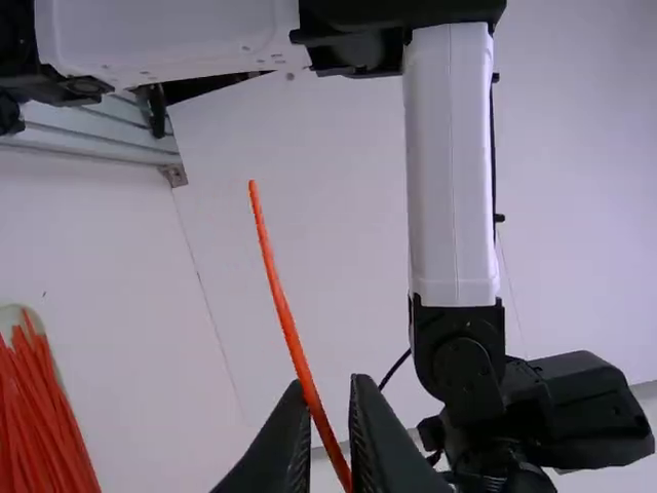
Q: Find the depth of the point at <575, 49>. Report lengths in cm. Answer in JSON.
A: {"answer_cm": 69.5}
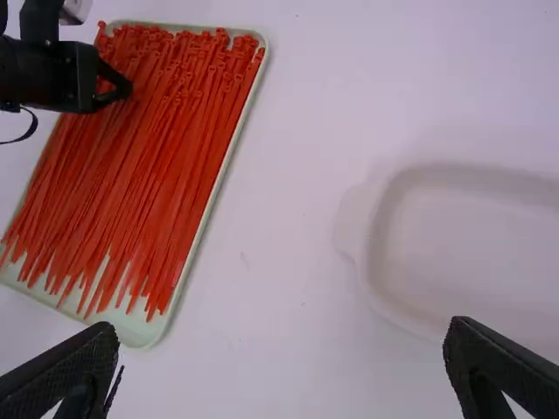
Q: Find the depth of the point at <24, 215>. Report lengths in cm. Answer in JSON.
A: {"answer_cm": 43.0}
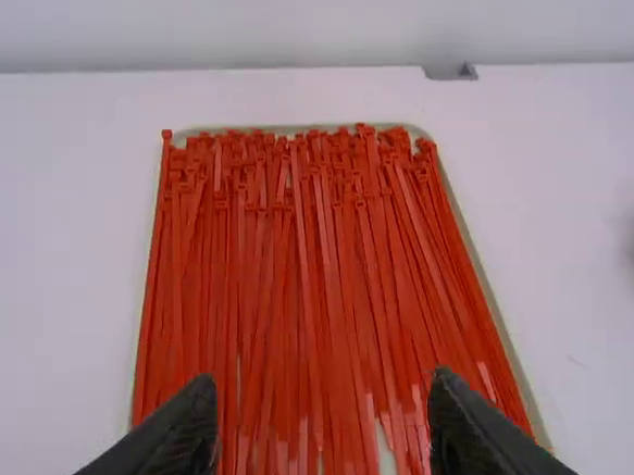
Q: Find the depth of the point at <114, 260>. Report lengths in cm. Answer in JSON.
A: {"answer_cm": 33.1}
